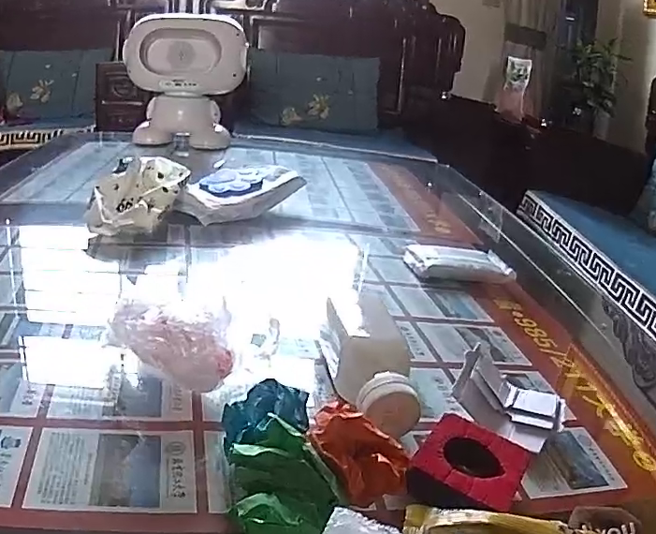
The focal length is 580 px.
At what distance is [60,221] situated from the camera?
68.1cm

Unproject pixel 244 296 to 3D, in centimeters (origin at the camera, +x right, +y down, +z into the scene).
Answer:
(-7.9, 2.8, 54.5)

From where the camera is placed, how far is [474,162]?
6.261 feet

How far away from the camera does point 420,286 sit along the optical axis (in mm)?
642

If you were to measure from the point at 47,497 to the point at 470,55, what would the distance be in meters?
2.548

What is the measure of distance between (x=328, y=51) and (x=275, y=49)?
0.706ft

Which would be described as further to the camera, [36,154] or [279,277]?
[36,154]

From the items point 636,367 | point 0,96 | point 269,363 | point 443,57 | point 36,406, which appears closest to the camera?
point 36,406

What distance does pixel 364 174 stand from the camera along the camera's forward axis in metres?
1.165

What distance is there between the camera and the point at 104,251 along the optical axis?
60.2 centimetres

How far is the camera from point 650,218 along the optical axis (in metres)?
1.689

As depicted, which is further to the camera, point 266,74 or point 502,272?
point 266,74

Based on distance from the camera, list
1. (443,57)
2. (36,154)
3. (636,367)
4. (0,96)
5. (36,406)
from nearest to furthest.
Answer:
(36,406) → (636,367) → (36,154) → (0,96) → (443,57)

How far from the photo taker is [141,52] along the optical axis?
3.685 feet

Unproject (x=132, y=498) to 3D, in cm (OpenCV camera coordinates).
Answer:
(-10.5, 12.5, 28.2)

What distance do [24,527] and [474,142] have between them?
1.859 m

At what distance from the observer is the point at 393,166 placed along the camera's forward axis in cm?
130.4

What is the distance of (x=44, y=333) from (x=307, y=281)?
0.273 meters

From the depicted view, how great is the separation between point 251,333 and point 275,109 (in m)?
1.841

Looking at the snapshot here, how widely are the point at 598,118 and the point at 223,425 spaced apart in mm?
2277

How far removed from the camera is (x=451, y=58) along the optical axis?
7.599 ft

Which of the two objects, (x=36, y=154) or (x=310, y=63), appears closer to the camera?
(x=36, y=154)

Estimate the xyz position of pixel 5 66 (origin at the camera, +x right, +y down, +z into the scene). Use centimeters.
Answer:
(-124.3, -88.7, 199.7)
